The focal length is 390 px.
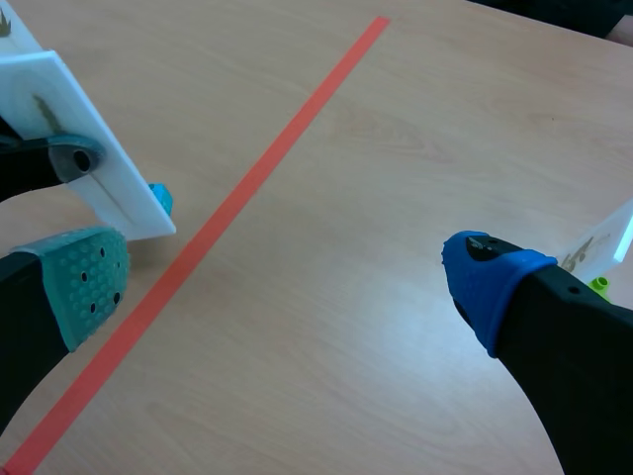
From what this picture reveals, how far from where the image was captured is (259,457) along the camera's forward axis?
0.267 m

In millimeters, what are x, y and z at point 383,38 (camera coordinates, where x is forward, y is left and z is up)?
(504, -79, 259)

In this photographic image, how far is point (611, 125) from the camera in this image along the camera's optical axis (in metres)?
0.428

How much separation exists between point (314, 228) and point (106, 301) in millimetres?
267

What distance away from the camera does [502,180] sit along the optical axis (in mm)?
388

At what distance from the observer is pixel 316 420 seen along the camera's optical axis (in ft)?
0.918

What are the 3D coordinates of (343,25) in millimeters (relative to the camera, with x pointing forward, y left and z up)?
(520, -28, 285)

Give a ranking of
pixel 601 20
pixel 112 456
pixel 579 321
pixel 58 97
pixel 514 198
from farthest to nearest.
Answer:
1. pixel 601 20
2. pixel 514 198
3. pixel 112 456
4. pixel 58 97
5. pixel 579 321

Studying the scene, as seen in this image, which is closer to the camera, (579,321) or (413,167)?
(579,321)

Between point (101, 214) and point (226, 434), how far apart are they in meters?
0.182

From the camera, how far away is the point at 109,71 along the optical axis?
46.6 cm

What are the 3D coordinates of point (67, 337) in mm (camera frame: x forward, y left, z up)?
(87, 58, -23)

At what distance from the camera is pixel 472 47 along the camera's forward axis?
1.618 ft

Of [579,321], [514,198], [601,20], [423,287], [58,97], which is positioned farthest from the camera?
[601,20]

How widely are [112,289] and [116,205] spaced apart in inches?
7.65

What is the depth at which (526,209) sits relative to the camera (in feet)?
1.217

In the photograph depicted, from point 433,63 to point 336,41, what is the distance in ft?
0.421

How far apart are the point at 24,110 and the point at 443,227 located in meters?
0.320

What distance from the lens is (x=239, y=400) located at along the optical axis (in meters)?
0.286

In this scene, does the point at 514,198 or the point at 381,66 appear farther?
the point at 381,66

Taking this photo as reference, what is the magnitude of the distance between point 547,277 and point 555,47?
549mm

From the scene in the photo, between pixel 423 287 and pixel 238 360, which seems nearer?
pixel 238 360

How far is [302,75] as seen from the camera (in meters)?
0.467
